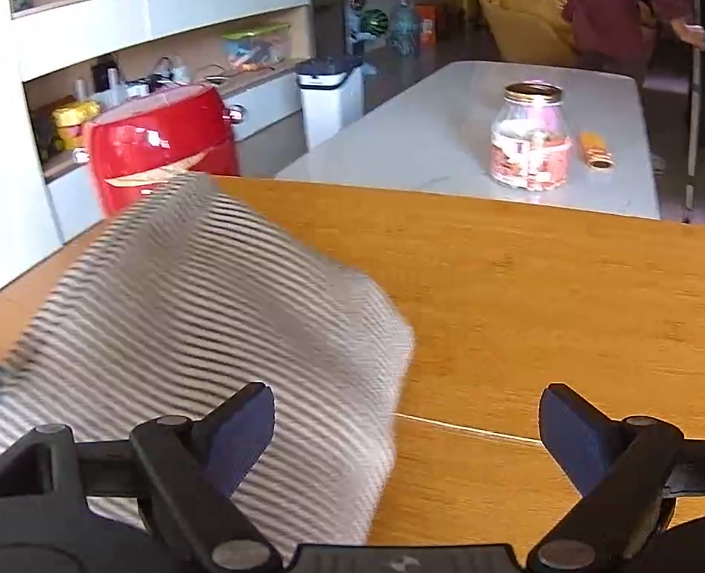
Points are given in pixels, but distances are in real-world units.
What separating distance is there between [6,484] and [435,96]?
1321 millimetres

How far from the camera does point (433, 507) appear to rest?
8.80 inches

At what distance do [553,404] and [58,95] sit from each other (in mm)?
2142

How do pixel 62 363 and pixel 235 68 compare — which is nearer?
pixel 62 363

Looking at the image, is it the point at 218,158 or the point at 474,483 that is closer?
the point at 474,483

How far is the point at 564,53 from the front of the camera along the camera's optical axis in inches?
78.06

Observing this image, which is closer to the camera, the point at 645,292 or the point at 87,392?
the point at 87,392

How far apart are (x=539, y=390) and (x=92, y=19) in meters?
1.880

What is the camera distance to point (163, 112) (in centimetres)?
78.6

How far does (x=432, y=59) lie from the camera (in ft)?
12.225

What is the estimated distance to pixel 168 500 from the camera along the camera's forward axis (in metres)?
0.070

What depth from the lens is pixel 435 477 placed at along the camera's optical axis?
0.780 feet

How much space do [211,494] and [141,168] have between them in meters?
0.796

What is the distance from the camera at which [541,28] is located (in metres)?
2.011

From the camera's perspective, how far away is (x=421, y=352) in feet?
1.022

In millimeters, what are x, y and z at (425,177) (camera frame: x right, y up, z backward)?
(111, 168, -841)

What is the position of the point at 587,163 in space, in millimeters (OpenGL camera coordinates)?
(383, 200, -836)

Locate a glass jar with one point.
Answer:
(529, 141)
